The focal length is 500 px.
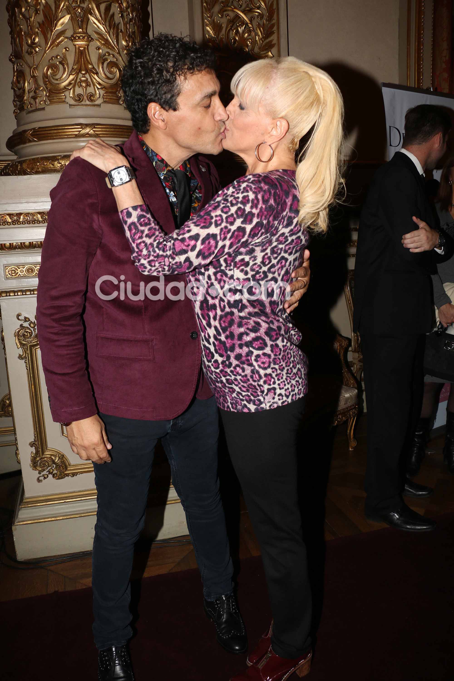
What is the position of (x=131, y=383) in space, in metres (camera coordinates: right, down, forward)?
(-0.28, 0.12, 1.45)

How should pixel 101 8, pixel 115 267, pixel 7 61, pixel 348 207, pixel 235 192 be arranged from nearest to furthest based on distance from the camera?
pixel 235 192 < pixel 115 267 < pixel 101 8 < pixel 7 61 < pixel 348 207

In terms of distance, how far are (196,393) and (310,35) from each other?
3.15 meters

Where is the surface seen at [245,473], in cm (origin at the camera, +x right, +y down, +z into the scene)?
(5, 37, 139)

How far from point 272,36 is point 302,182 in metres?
2.82

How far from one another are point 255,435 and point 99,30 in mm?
1869

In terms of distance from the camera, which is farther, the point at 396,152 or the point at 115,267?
the point at 396,152

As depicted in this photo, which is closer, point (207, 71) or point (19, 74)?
point (207, 71)

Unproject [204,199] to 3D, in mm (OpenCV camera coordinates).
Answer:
(-72, -449, 1599)

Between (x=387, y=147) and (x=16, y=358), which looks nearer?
(x=16, y=358)

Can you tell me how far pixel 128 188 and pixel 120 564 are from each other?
3.62 feet

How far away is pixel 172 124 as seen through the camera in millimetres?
1410

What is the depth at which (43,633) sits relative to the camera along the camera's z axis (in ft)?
6.02

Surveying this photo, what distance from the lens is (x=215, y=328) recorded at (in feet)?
4.32

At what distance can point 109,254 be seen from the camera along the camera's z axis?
4.53 feet

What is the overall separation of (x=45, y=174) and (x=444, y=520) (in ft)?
7.94

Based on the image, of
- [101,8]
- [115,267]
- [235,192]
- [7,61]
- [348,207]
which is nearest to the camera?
[235,192]

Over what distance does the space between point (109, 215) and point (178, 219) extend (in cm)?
25

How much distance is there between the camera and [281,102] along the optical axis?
1239mm

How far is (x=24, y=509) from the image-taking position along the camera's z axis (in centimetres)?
226

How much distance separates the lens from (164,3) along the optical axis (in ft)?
10.3

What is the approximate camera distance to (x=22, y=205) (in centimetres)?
208

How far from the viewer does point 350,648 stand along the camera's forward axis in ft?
5.65
